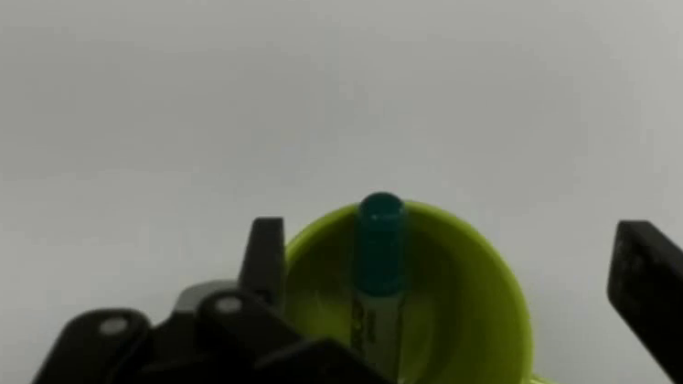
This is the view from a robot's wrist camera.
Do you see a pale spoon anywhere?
nope
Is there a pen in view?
yep
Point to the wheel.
wheel not found
